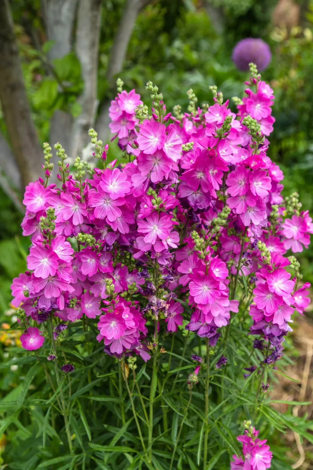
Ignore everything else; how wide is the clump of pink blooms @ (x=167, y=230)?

11.5 inches

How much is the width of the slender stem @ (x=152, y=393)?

0.2 inches

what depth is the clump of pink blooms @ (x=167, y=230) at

25.8 inches

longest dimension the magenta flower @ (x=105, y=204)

1.4 inches

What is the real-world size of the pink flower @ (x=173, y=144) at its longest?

1.4 inches

